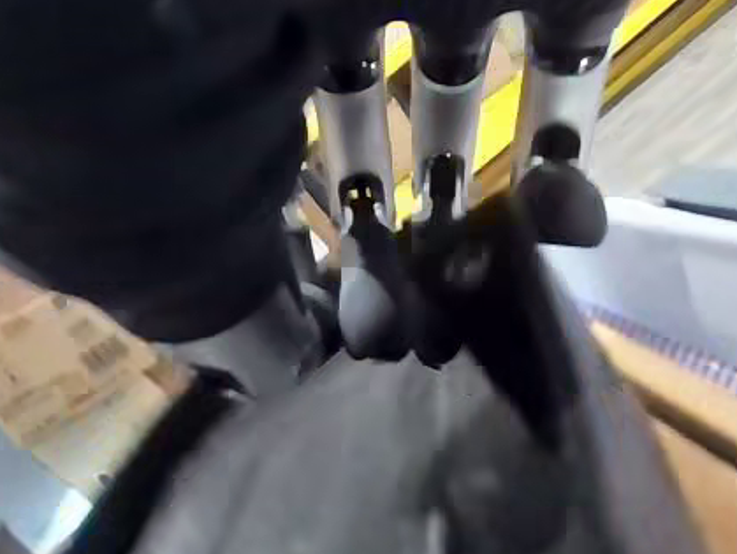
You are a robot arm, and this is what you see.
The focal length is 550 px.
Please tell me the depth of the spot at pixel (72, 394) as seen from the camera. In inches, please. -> Approx. 47.3 in
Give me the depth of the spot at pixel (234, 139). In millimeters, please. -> Approx. 92 mm
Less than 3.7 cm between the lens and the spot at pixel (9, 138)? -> Nope
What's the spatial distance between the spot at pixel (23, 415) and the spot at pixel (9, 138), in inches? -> Approx. 52.3 in
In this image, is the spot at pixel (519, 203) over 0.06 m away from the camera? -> Yep
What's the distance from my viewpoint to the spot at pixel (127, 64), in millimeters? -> Approx. 77 mm
